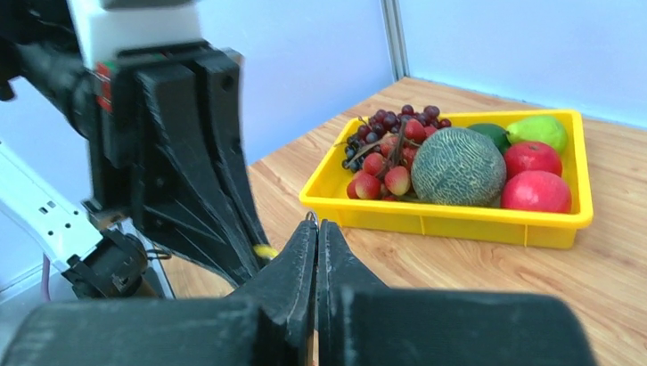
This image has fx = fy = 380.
Q1. What is the distance between the camera and pixel (389, 187)? I need it in cm. Just the number.
A1. 54

Q2. Tell me how far it is between pixel (389, 187) and pixel (505, 192). I need it in cm. Just the number.
A2. 15

Q3. Estimate depth: pixel (41, 291). I need it in cm. Just the number.
A3. 65

Q4. What's the camera's distance to pixel (140, 129)? I need it in cm. Just the number.
A4. 17

Q5. How far into the scene is pixel (506, 49), counting from the camera? I need it in cm. Just the number.
A5. 74

Q6. Depth estimate for pixel (410, 239), please. I need it in cm. Just the number.
A6. 54

Q7. Determine whether pixel (469, 97) is located at a distance greater than 57 cm from the camera. Return a boolean.
A7. True

